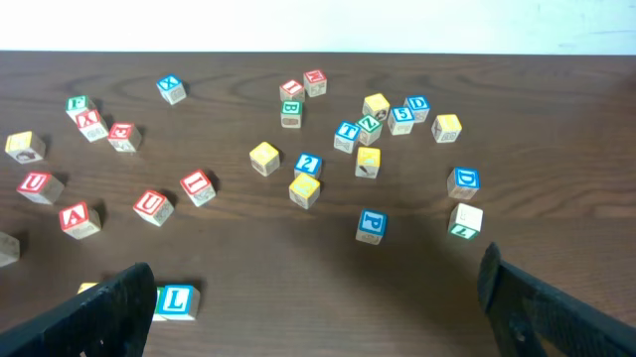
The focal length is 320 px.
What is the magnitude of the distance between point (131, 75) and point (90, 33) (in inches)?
4.47

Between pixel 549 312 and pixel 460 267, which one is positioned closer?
pixel 549 312

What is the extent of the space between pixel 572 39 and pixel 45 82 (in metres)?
0.956

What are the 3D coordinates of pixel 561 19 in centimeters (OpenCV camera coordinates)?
(43.8, -28.0, 56.5)

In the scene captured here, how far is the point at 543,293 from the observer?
0.074 metres

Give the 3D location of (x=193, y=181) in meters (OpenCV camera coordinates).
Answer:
(-0.155, 0.006, 0.413)

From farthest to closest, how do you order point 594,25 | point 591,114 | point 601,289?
point 594,25 → point 591,114 → point 601,289

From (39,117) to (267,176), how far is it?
1.274 ft

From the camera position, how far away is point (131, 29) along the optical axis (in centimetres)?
57.1

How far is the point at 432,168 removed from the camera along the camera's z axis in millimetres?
470

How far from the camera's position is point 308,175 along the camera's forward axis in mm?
423

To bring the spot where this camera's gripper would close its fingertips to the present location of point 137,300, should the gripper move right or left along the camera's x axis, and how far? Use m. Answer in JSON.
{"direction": "left", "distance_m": 0.046}

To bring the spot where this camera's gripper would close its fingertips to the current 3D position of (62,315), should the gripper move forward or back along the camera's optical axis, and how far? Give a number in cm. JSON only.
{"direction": "back", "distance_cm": 3.0}

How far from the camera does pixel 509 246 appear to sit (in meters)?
0.407

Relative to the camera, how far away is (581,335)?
64mm

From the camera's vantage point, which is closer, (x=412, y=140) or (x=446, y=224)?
(x=446, y=224)

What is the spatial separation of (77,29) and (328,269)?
60.8 cm

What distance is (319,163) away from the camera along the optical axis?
0.433 meters

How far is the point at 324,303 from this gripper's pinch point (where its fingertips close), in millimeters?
291

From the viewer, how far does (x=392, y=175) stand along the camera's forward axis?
462mm

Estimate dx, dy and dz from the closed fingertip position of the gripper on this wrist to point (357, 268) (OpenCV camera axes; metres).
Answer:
(0.051, 0.075, 0.292)

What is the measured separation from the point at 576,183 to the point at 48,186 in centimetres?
72.4

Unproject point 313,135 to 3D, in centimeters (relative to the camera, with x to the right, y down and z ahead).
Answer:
(-0.2, -6.4, 49.9)

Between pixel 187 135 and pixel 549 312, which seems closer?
pixel 549 312

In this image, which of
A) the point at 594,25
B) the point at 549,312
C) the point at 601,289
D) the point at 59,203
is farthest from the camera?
the point at 594,25

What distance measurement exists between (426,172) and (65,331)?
0.457 m

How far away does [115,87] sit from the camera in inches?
21.66
